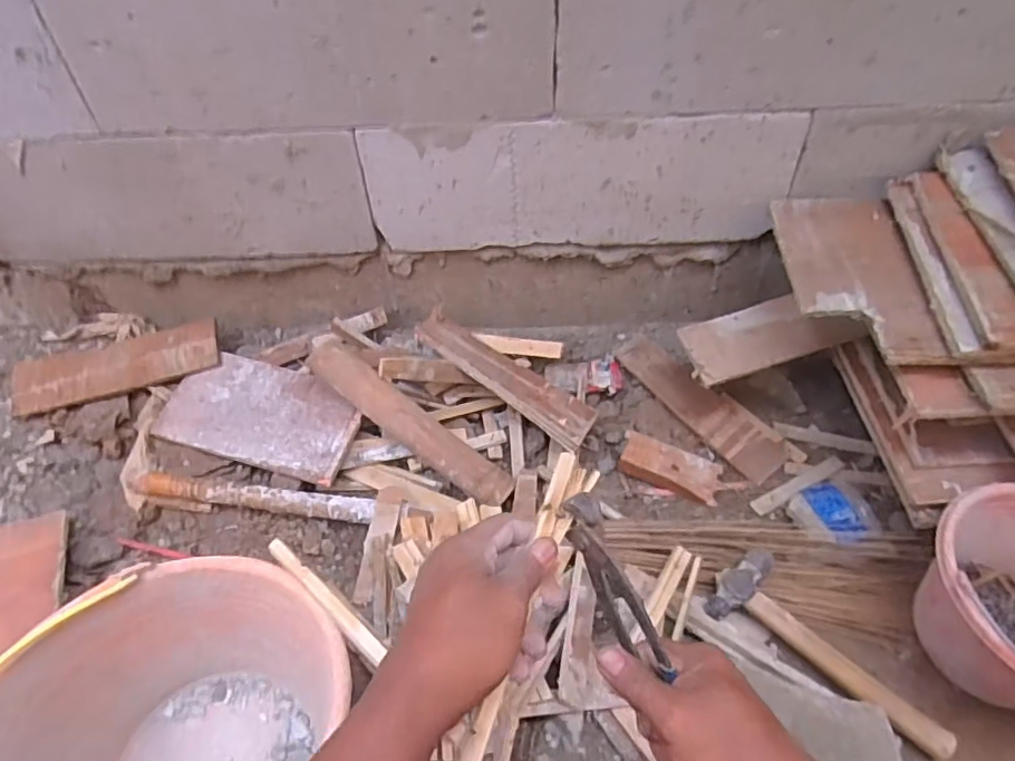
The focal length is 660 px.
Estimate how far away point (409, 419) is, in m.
0.951
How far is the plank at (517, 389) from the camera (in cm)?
105.0
